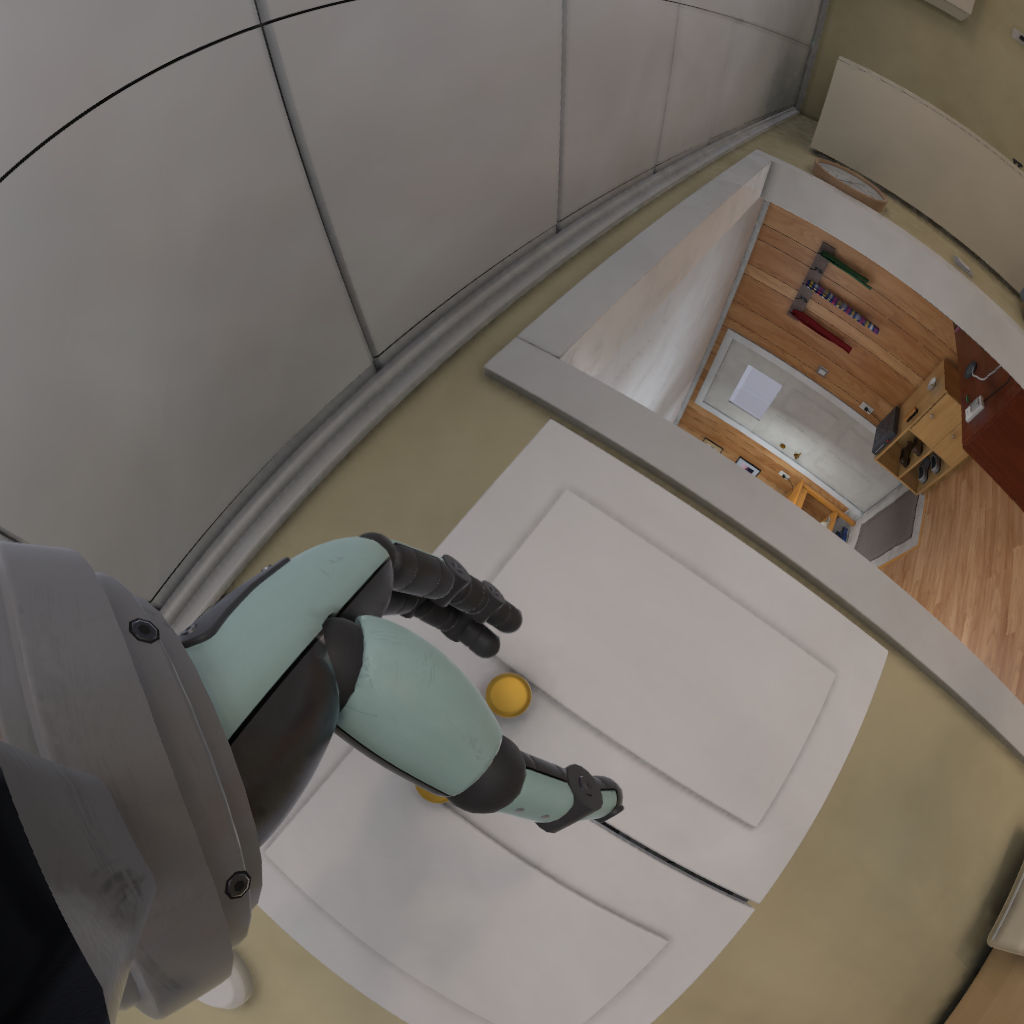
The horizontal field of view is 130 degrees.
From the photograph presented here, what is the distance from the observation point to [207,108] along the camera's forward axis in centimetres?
17.9

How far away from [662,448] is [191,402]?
1.661 ft

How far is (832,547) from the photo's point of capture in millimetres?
449

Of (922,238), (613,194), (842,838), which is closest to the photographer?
(842,838)

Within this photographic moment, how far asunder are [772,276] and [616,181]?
2.723m

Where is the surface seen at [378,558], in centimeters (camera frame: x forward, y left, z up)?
(10.4, 3.2, -1.1)

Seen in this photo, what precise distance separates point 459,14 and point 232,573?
67.5 cm

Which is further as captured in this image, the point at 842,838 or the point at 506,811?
the point at 842,838

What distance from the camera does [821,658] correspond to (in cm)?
27.5

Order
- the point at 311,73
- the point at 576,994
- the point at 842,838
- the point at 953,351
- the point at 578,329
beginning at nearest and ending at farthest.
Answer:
the point at 576,994 → the point at 311,73 → the point at 842,838 → the point at 578,329 → the point at 953,351

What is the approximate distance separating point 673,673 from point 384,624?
9.95 inches

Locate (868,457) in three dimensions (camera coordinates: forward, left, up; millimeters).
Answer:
(3064, -3109, 475)

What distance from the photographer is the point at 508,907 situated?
212 millimetres

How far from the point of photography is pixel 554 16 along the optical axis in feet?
1.053

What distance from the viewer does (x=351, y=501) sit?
0.510 m

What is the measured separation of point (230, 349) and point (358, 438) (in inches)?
8.33

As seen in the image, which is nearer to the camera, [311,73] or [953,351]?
[311,73]

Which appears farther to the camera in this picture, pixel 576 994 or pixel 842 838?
pixel 842 838

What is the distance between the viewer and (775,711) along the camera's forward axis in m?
0.259

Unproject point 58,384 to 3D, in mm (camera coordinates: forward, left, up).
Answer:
(210, 347, 98)

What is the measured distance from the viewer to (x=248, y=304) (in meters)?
0.333

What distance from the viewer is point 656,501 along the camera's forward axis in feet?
1.093

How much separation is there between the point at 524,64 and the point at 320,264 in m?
0.369
